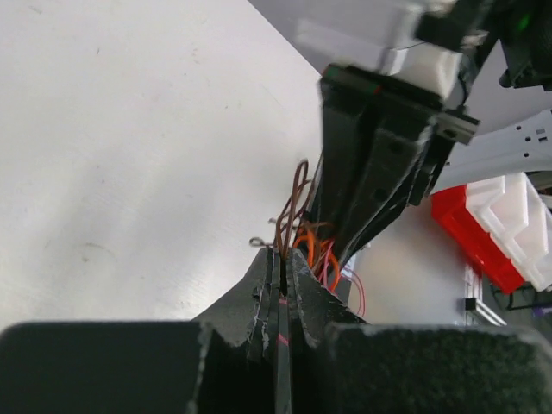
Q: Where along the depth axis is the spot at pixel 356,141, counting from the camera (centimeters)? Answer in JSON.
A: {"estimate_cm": 19}
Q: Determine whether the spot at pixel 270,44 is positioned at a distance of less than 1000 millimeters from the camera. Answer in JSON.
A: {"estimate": true}
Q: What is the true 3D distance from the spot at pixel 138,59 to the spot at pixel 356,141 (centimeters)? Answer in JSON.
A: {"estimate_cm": 38}
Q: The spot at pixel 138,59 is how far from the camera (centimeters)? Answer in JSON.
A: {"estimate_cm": 47}
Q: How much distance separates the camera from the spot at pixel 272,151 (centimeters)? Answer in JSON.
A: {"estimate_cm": 57}
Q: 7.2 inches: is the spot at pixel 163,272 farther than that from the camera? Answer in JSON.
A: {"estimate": true}
